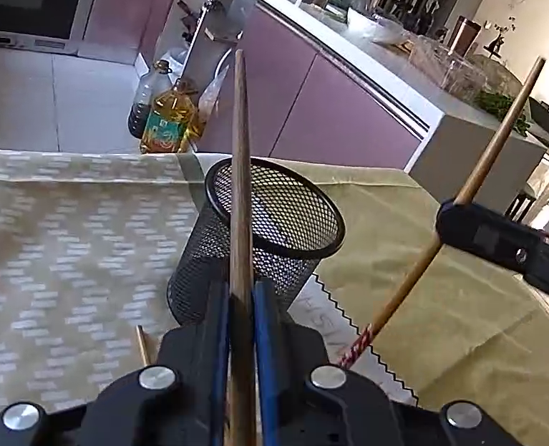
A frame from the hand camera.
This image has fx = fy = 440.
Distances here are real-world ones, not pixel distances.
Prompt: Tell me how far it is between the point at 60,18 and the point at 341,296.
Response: 227.5 centimeters

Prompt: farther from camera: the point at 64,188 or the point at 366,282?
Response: The point at 366,282

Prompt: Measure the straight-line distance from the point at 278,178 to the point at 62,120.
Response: 167.3 centimeters

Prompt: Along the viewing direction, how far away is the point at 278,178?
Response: 29.4 centimeters

